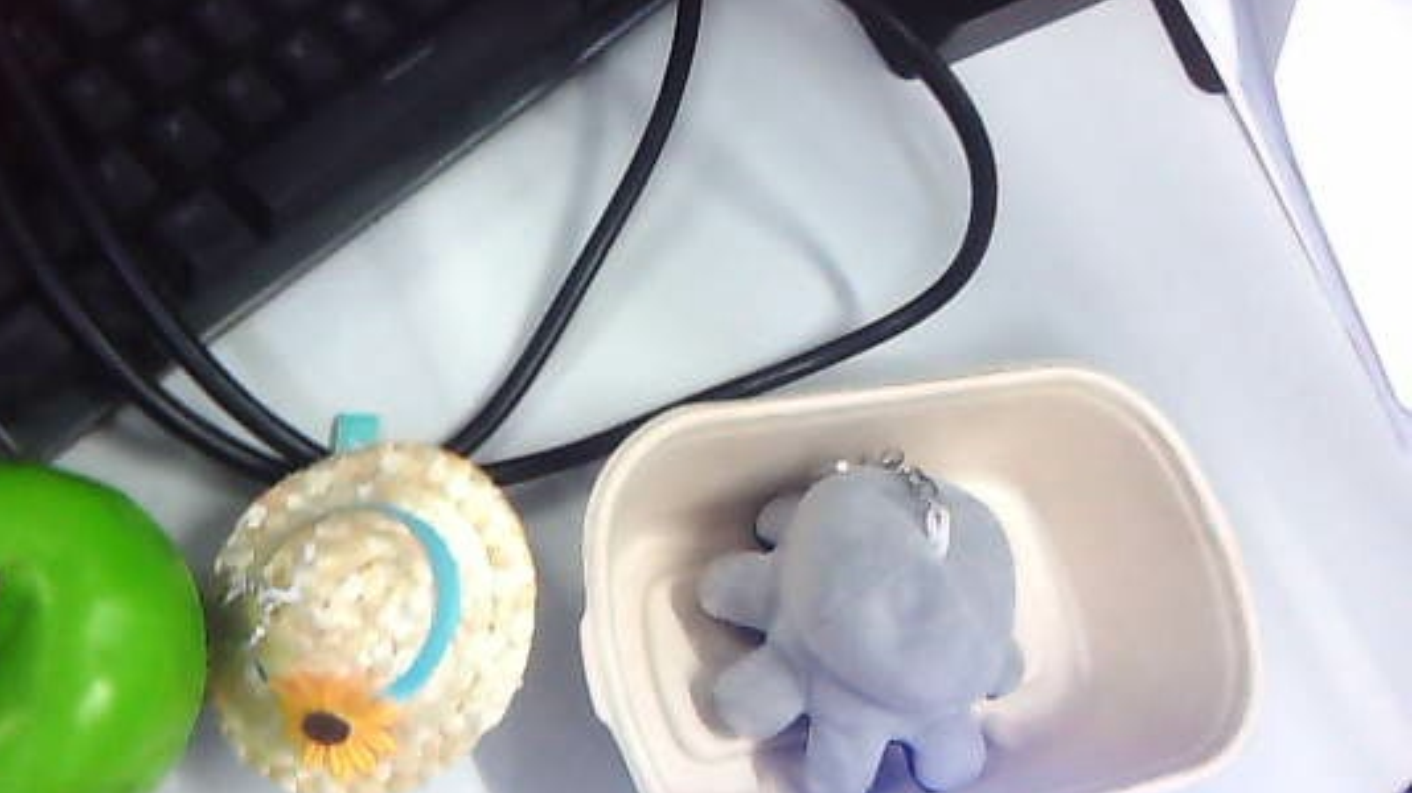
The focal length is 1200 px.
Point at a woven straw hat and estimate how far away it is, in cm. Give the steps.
Pixel: (374, 614)
Edge pixels: (220, 609), (535, 609)
Size in the image = 535 - 220 = 315 px
Real size ≈ 6.5 cm
Distance = focal length × real size / size in the image = 1200 × 6.5 / 315 = 24.8 cm
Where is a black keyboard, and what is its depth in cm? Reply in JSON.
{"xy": [247, 3], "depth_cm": 30.1}
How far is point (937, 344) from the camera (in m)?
0.384
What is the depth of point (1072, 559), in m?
0.359
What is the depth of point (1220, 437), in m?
0.410
